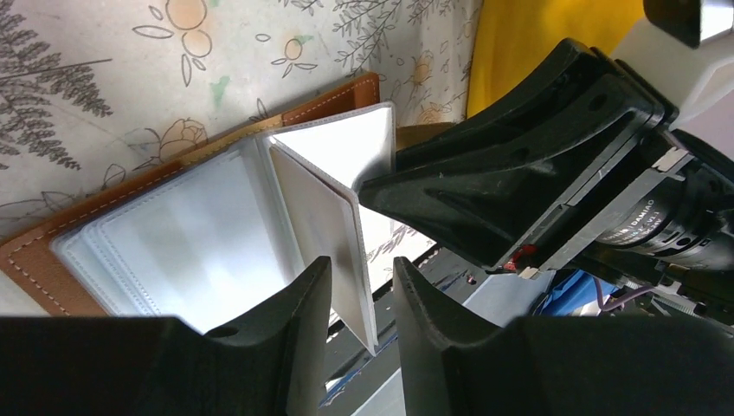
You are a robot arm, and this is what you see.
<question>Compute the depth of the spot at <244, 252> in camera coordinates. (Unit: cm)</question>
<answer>17.2 cm</answer>
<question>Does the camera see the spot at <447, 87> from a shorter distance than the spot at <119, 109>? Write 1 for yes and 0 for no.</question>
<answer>0</answer>
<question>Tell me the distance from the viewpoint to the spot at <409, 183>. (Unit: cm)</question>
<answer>17.7 cm</answer>
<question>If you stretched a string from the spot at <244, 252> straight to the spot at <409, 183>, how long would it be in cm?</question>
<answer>8.4 cm</answer>
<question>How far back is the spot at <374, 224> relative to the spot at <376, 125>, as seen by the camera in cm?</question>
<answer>7.0 cm</answer>
